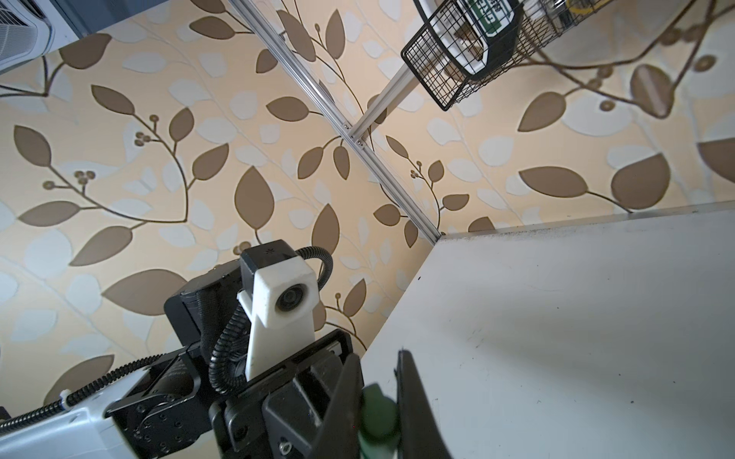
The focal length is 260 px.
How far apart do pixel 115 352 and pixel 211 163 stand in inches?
16.79

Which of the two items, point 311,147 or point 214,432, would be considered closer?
point 214,432

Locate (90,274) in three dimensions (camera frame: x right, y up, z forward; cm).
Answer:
(-58.8, -9.9, 52.9)

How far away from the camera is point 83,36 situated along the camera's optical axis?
0.558 metres

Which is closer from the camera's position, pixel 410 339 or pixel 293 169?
pixel 410 339

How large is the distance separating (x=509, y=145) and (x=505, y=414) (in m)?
0.428

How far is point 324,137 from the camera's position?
30.97 inches

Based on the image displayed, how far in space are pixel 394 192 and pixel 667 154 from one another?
59.8 centimetres

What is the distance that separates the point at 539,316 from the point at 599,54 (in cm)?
36.0

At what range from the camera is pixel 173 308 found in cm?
21.9

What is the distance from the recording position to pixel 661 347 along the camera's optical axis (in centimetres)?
28.7

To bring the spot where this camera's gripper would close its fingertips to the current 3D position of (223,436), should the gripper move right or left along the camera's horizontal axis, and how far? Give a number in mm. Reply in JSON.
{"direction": "left", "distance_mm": 90}

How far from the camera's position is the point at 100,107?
0.561 meters

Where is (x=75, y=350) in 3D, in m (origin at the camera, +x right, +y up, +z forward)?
(-0.596, -0.237, 0.510)

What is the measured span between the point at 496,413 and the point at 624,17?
19.69 inches

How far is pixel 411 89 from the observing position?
56.3 cm

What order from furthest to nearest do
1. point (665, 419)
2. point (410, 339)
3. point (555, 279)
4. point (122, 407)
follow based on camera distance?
point (410, 339), point (555, 279), point (665, 419), point (122, 407)

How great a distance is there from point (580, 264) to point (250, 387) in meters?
0.498

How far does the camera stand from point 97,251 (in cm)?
53.7

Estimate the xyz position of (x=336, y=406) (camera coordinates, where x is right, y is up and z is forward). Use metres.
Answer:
(-0.011, -0.047, 0.070)

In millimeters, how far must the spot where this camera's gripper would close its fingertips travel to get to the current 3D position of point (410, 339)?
552

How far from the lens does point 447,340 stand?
1.699 ft

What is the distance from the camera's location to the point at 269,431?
0.155 metres

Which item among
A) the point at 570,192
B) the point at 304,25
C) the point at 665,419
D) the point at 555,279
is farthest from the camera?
the point at 304,25

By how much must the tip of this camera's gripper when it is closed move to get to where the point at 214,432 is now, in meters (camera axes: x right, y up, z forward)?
(-0.096, -0.067, 0.060)

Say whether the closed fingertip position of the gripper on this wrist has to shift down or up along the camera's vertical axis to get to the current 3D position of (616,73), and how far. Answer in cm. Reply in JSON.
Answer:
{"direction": "up", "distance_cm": 23.8}
